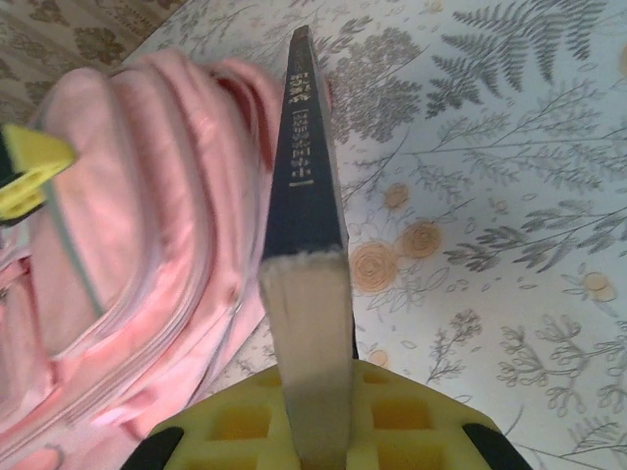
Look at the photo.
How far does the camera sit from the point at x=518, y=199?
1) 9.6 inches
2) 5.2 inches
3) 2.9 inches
1
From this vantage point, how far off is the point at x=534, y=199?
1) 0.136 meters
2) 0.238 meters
2
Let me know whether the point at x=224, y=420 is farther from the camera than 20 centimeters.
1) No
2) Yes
1
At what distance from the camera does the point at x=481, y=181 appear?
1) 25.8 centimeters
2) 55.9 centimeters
1
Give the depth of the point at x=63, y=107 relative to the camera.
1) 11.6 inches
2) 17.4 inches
1
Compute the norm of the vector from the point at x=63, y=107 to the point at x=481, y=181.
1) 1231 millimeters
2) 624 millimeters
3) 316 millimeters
3
